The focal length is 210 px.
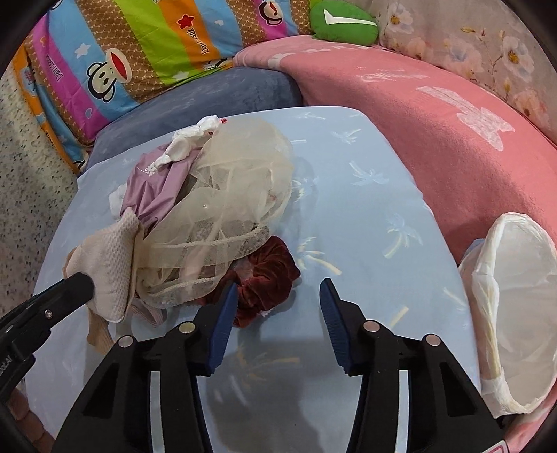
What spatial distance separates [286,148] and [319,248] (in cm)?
8.7

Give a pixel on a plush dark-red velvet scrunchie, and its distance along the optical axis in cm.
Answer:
(268, 275), 13.9 cm

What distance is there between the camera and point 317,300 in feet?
0.51

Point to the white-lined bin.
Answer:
[515, 314]

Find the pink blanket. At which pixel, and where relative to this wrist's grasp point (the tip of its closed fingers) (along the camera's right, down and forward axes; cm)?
(435,139), offset (25.2, -19.0, 12.9)

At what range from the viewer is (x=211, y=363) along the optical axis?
6.5 centimetres

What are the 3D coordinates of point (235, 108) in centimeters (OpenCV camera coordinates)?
(-12.9, -36.4, 54.0)

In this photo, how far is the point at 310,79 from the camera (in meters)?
0.46

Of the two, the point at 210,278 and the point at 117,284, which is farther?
the point at 210,278

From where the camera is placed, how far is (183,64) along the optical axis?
603 mm

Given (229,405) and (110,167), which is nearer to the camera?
(229,405)

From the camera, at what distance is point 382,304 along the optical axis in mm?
146

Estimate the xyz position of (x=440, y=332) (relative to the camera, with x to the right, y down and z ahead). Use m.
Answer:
(0.126, 0.078, 0.122)

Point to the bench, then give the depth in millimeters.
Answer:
[366,209], 199 millimeters

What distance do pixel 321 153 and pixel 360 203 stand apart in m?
0.09

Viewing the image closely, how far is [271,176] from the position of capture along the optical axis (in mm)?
161

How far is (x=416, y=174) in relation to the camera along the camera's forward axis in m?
0.33

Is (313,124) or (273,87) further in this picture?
(273,87)

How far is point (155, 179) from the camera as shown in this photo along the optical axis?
15.6 cm

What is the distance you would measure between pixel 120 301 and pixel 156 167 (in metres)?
0.12

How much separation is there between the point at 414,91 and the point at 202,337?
18.38 inches
